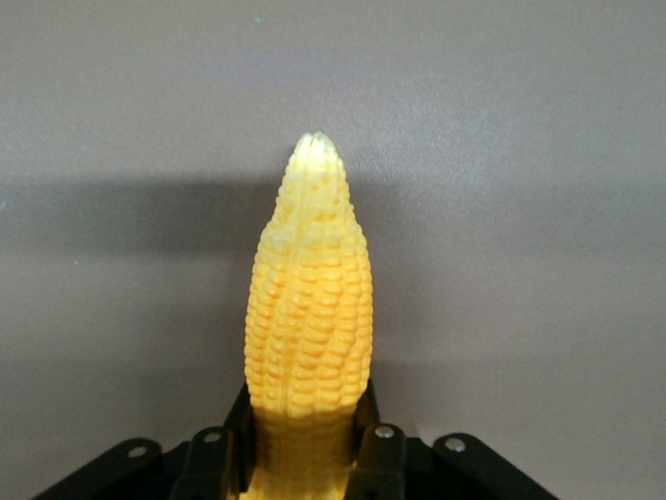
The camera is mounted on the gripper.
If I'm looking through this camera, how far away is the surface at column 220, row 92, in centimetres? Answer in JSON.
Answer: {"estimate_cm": 14.4}
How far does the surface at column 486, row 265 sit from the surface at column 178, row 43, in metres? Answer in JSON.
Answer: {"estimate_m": 0.139}
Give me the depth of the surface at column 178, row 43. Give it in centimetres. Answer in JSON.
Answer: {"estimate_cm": 14.1}
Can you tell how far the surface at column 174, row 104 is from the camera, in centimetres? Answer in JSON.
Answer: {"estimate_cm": 14.4}
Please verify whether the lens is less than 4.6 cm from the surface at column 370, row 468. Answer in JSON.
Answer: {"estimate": false}
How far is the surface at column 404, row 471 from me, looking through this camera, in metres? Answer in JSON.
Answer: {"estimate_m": 0.097}
